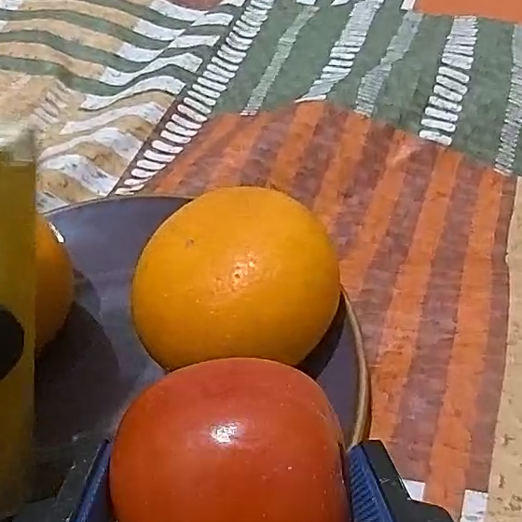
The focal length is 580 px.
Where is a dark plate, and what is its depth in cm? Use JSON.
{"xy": [97, 351], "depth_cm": 19.4}
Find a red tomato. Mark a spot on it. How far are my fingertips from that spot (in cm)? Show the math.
Where the fingertips would meet: pixel (233, 475), depth ≈ 12.9 cm
Red tomato: pixel (232, 477), depth ≈ 8.9 cm
Forward = object depth - fingertip depth = 8.9 - 12.9 = -4.0 cm
Right of the fingertips ≈ -0.1 cm
Down from the fingertips ≈ -1.1 cm
Straight-line distance = √(forward² + right² + down²) = √((-4.0)² + (-0.1)² + (-1.1)²) = 4.1 cm
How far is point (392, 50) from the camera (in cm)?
28.0
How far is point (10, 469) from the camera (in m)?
0.15
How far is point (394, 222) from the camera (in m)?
0.24
